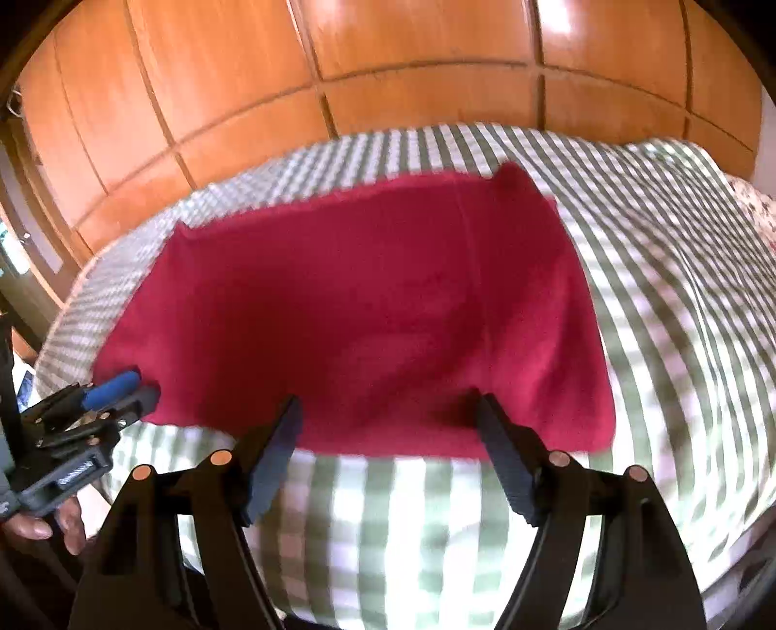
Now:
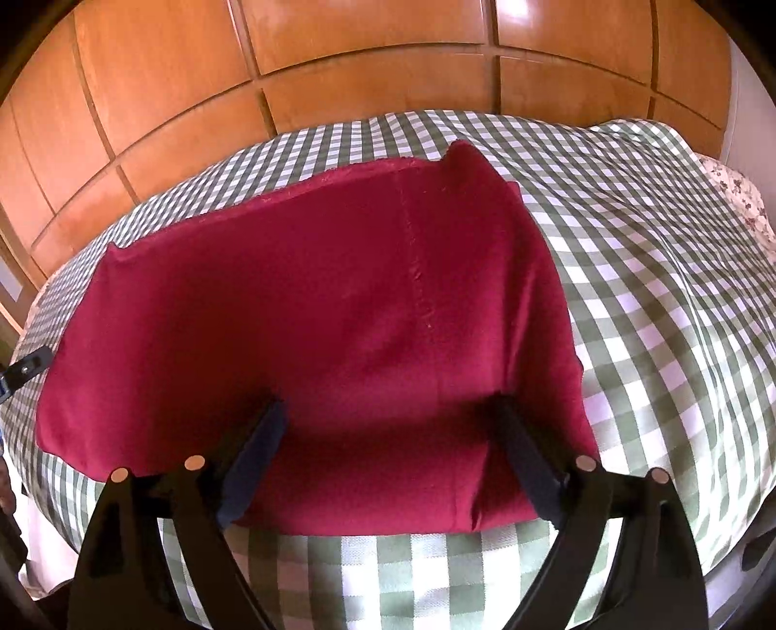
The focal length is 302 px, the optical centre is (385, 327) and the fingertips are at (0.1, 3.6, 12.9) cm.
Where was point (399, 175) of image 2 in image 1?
[455, 187]
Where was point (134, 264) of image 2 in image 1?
[203, 243]
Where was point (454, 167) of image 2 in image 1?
[503, 184]
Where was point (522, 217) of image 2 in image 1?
[555, 231]
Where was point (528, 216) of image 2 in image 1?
[560, 231]
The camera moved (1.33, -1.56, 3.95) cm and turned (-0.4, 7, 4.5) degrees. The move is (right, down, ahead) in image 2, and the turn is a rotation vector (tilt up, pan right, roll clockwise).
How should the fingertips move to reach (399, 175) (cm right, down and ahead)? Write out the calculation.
Same point in image 1: (455, 187)
Lens distortion: too large to triangulate
Depth ≈ 20.5 cm
Right of the camera ≈ 1.0 cm
Down from the camera ≈ -11.4 cm
Offset = (right, down, depth) - fingertips = (1.0, -11.4, 20.5) - (0.1, 3.6, 12.9) = (0.9, -15.0, 7.6) cm
If I closed now, would that point be between the fingertips? no
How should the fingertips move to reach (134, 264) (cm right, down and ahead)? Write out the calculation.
Same point in image 1: (203, 243)
Lens distortion: too large to triangulate
Depth ≈ 20.5 cm
Right of the camera ≈ -23.6 cm
Down from the camera ≈ -5.9 cm
Offset = (right, down, depth) - fingertips = (-23.6, -5.9, 20.5) - (0.1, 3.6, 12.9) = (-23.7, -9.5, 7.6) cm
If I closed now, would that point be between the fingertips? no
